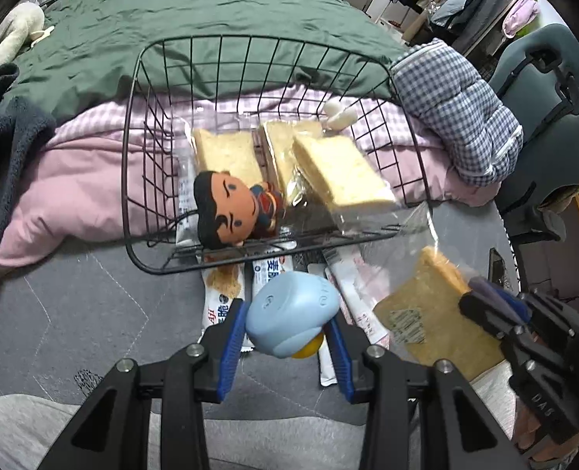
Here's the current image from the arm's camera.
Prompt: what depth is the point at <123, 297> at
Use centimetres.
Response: Maybe 21.7 cm.

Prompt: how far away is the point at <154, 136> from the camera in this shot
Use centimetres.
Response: I'd estimate 23.7 cm.

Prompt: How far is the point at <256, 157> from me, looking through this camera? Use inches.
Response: I'd say 10.2 in.

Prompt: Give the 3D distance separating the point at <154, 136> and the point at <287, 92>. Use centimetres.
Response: The distance is about 19.2 cm.

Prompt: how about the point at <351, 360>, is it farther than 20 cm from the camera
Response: no

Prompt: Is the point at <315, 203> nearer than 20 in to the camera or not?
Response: yes

